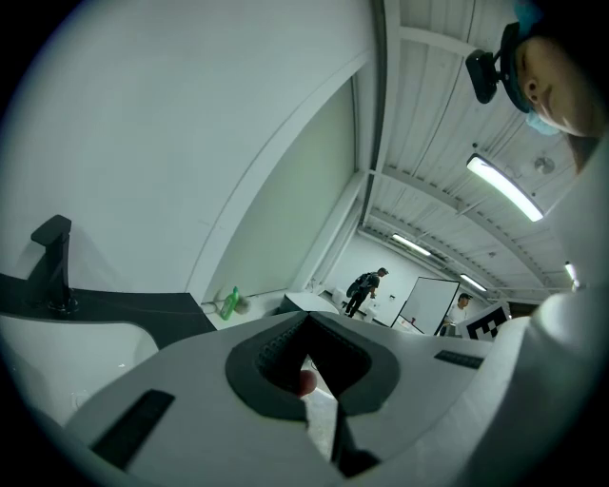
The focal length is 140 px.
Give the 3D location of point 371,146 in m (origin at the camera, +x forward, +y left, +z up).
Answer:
(1.560, -0.853, 1.232)

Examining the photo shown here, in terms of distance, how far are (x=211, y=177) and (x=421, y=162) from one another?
7.937ft

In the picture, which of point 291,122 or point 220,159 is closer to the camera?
point 220,159

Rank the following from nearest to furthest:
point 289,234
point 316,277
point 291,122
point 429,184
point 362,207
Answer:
point 291,122, point 289,234, point 429,184, point 316,277, point 362,207

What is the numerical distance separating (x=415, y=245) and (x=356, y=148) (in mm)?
3542

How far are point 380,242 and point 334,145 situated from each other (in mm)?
4258

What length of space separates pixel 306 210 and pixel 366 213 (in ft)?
9.540

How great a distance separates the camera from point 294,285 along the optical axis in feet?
6.645

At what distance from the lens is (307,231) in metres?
1.642

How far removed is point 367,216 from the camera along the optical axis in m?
3.868

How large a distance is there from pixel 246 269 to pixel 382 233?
476.8 cm

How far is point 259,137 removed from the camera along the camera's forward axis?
38.3 centimetres

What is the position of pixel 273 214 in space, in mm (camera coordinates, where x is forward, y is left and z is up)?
(975, 222, 193)

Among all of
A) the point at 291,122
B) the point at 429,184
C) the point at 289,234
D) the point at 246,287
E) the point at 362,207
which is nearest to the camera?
the point at 291,122

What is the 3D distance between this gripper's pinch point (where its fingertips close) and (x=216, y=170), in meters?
0.418

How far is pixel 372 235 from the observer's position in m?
4.703

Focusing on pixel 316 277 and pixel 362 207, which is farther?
pixel 362 207

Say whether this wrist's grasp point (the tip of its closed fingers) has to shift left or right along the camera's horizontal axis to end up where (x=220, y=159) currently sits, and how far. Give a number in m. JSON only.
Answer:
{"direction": "left", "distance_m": 0.239}

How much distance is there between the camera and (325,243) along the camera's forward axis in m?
2.030

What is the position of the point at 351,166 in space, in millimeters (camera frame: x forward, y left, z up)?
(1872, -662, 1082)

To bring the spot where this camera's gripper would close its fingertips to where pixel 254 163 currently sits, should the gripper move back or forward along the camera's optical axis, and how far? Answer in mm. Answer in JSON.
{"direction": "forward", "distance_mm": 313}

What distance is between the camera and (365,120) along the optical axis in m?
1.184

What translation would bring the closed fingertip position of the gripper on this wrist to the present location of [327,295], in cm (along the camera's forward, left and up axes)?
(453.6, -74.6, -175.0)

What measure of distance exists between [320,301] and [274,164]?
5.929ft

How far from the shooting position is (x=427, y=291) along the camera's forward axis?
2.073 m

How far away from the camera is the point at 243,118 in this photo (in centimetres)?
30.6

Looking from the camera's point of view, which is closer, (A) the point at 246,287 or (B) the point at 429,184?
(A) the point at 246,287
